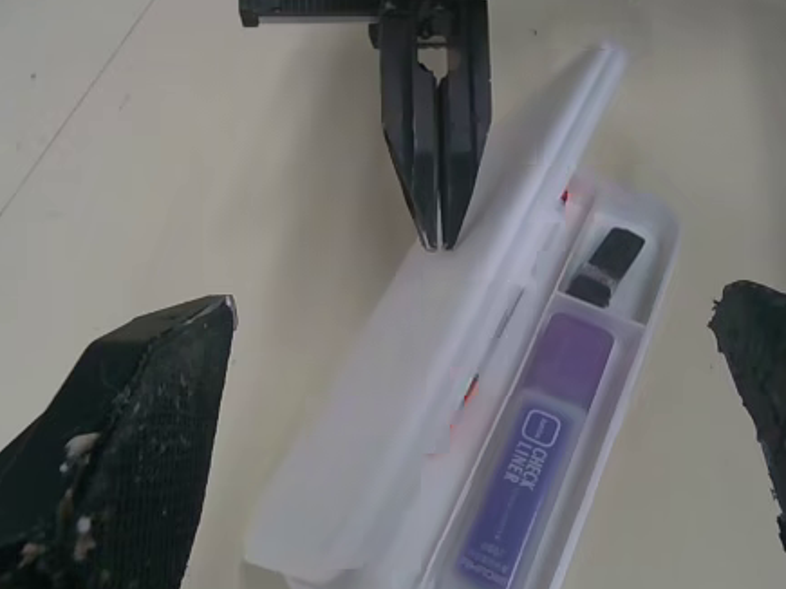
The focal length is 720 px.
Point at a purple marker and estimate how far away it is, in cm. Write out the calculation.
Position in the image: (555, 394)
Opposite edges: (497, 458), (559, 483)
Size in the image = √((559 − 497)² + (483 − 458)²) = 67 px
Actual size ≈ 2.2 cm
Depth = focal length × actual size / size in the image = 720 × 2.2 / 67 = 23.6 cm
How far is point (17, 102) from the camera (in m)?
0.35
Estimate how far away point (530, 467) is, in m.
0.23
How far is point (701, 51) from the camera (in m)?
0.35
